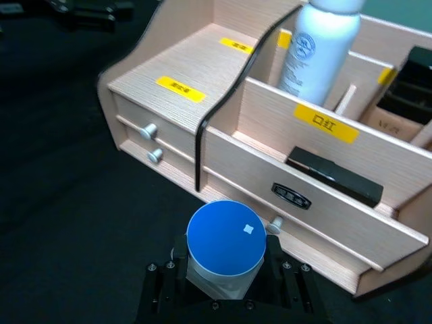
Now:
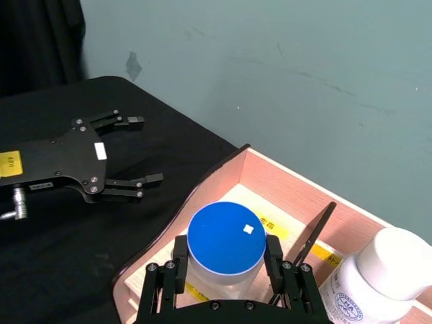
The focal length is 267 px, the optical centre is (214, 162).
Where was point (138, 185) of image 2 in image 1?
[109, 10]
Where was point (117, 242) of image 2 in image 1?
hidden
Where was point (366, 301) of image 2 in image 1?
[316, 25]
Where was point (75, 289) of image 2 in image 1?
[70, 130]
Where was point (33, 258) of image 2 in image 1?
[26, 113]
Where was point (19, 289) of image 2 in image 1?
[19, 133]
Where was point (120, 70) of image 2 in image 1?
out of view
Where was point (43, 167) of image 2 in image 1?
out of view
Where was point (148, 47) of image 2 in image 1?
out of view
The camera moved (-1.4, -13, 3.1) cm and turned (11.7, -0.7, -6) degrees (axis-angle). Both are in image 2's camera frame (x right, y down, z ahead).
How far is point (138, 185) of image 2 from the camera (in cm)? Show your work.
Match in image 1: (109, 10)
Lens distortion: small
Without the rotation = (109, 10) rotated by (-11.7, 0.7, 6) degrees = (134, 67)
Shift in y = 67 - 185 = -118 px
Pixels from centre = 67 - 162 = -95 px
Depth = (focal length × move down - pixels from centre × move ahead) / shift = (267 × (-13) - (-95) × 3.1) / (-118) = (-3471 - (-294.5)) / (-118) = -3176.5 / (-118) = 26.9 cm
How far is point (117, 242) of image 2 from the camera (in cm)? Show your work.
Match in image 1: hidden, so can't triangulate
Depth ≈ 34.0 cm
